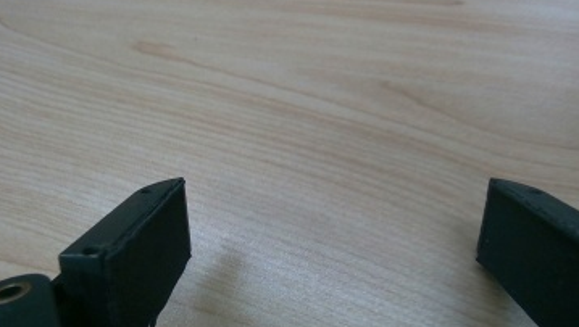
Comparing pixel (542, 33) and pixel (492, 198), the smaller distance from the camera belongs to pixel (492, 198).
Comparing pixel (495, 82) and pixel (378, 310), the smaller distance from the camera belongs to pixel (378, 310).
Comparing pixel (291, 287) and pixel (110, 189), the smaller distance from the camera belongs to pixel (291, 287).
The camera depth at pixel (471, 171) is 11.4 centimetres.
The Euclidean distance from pixel (495, 82) to pixel (291, 287) measures 10.8 centimetres.
